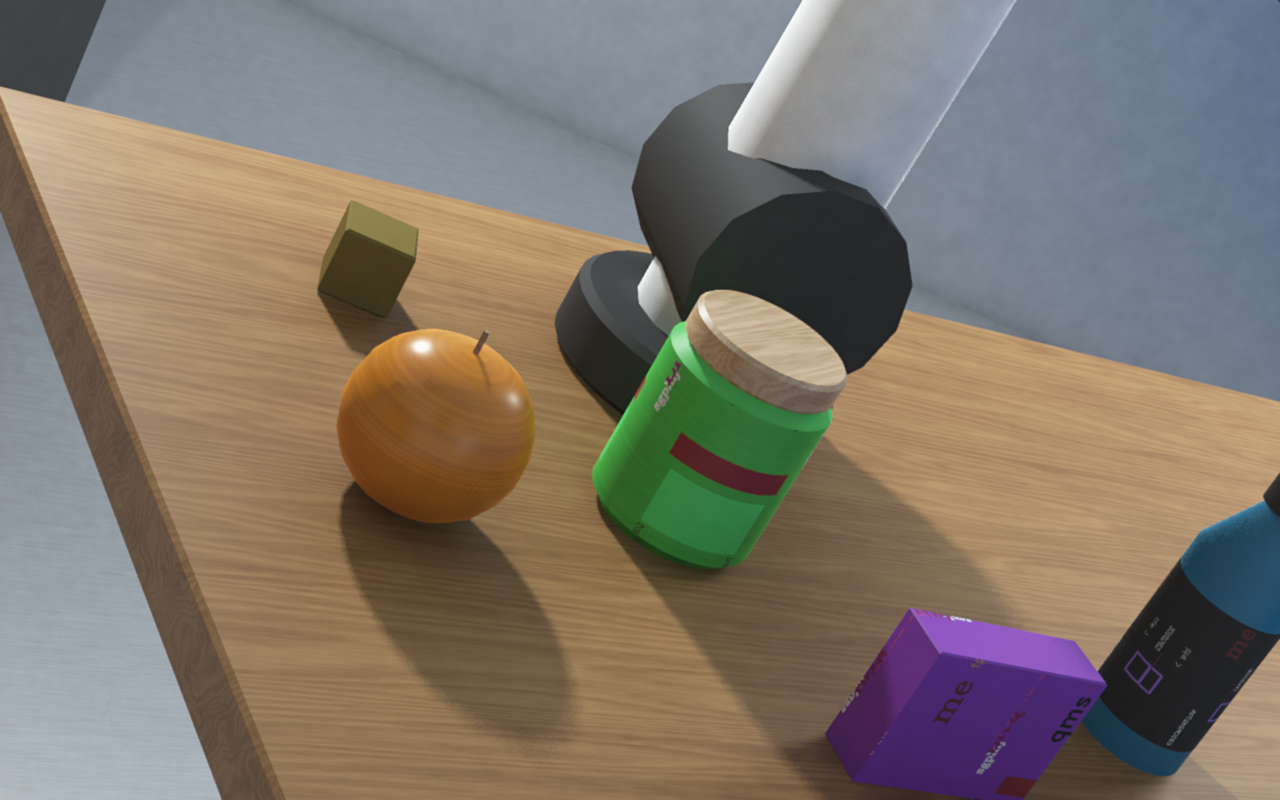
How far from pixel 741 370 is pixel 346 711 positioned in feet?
0.773

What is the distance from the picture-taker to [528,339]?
1010mm

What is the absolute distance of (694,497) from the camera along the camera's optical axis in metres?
0.874

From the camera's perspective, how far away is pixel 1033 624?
1.016m

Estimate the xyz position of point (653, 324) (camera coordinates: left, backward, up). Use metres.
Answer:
(-0.006, -1.005, 0.036)

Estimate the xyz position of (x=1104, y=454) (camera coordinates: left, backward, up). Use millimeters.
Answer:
(-277, -1262, -33)

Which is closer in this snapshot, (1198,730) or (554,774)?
(554,774)

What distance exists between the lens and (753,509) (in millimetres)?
884

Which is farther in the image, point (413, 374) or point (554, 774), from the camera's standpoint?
point (413, 374)

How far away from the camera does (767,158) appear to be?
37.89 inches

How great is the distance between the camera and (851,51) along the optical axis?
0.935 metres

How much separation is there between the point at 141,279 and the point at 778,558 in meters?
0.302

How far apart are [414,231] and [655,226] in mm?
118

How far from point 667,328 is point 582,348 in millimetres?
41

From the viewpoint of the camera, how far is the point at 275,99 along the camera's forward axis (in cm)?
345.9

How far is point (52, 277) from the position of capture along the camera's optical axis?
86.7 cm

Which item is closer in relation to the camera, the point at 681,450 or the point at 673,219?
the point at 681,450
